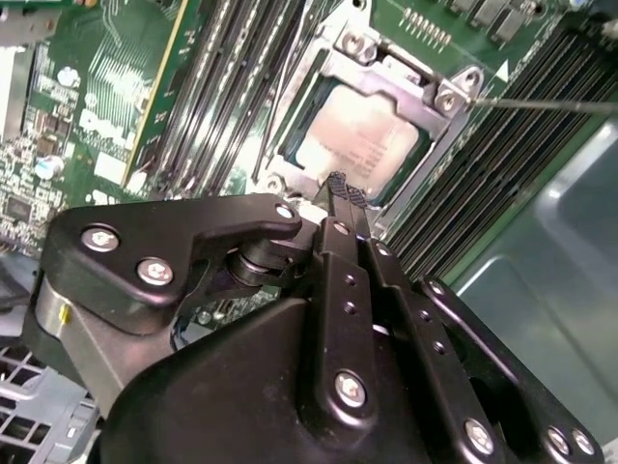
Input: How far back from the lens is the thin socket lever @ x=541, y=102, in cm? Digits only.
Output: 15.7
Input: The cpu @ x=366, y=144 is how far from the camera, in cm? Digits only.
Output: 16.6
Input: distance from camera to the motherboard socket @ x=446, y=97, in cm? Digits only.
Output: 15.7
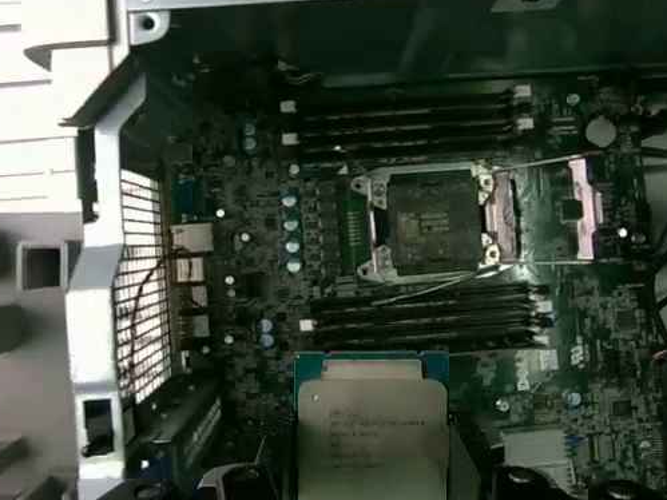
Input: How far back from the lens is the point at x=656, y=421, in cm? Digits only.
Output: 34.8
Input: The point at x=644, y=209 is how far from the camera, in cm? Digits only.
Output: 34.1
Input: distance from camera to the cpu @ x=372, y=443, in cm? Digits only.
Output: 15.2
